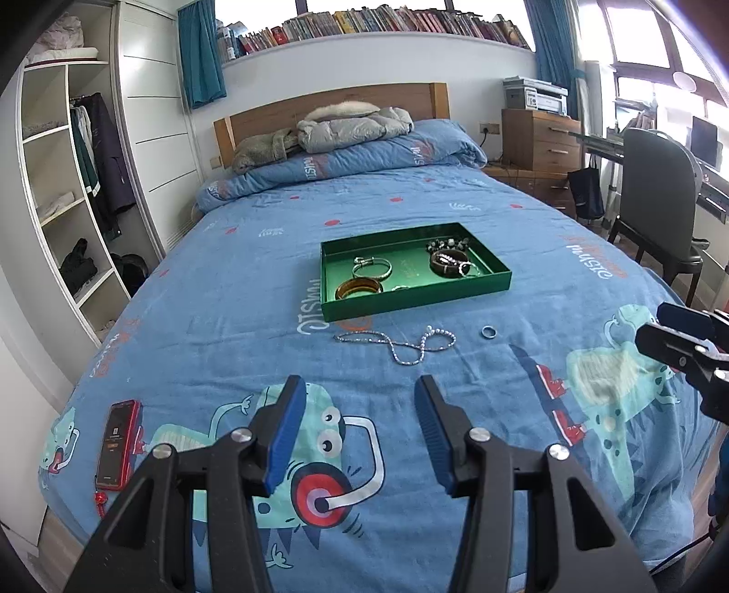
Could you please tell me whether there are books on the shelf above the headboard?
Yes, a long row.
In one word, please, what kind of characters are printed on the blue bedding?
Monsters
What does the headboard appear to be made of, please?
Wood
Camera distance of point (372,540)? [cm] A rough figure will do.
roughly 18 cm
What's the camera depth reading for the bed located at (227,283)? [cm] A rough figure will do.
roughly 55 cm
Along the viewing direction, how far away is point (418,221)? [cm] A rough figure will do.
roughly 68 cm
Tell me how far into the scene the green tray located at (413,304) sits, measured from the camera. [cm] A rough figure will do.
roughly 40 cm
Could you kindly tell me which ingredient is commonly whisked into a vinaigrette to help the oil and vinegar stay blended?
Mustard
